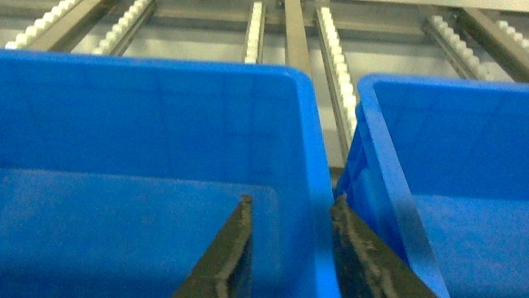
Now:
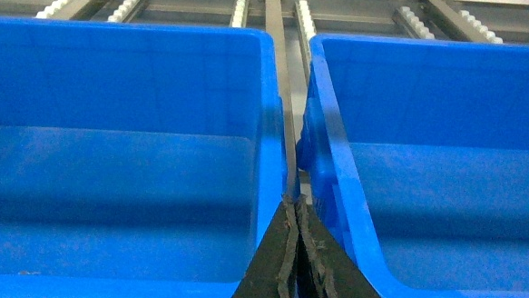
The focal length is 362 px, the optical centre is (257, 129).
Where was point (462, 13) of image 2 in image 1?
[500, 23]
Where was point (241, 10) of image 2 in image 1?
[258, 18]
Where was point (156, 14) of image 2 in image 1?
[165, 21]
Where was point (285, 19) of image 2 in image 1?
[306, 29]
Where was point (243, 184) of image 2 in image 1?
[269, 252]
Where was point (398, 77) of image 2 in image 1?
[461, 125]
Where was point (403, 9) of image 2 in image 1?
[435, 19]
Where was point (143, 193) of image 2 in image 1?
[149, 261]
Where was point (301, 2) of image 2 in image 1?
[323, 9]
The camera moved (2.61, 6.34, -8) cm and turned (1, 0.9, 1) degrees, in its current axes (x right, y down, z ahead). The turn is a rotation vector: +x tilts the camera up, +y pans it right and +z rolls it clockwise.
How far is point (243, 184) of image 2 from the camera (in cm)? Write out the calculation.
Same point in image 1: (269, 252)
Lens distortion: small
Corrected for the turn = (269, 252) rotated by (-1, -0.9, -1) degrees = (266, 259)
Shift in y = 259 - 184 = 75 px
Pixels from centre = 259 - 129 = 130 px
Depth = (focal length · move down - pixels from centre · move ahead) / shift = (362 · 6.34 - 130 · (-8)) / 75 = (2295.08 - (-1040)) / 75 = 3335.08 / 75 = 44.5 cm
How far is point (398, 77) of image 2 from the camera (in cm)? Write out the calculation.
Same point in image 1: (461, 125)
Lens distortion: small
Corrected for the turn = (461, 125) rotated by (-1, -0.9, -1) degrees = (454, 128)
Shift in x = 454 - 398 = 56 px
Pixels from centre = 454 - 257 = 197 px
Depth = (focal length · move right - pixels from centre · move ahead) / shift = (362 · 2.61 - 197 · (-8)) / 56 = (944.82 - (-1576)) / 56 = 2520.82 / 56 = 45.0 cm
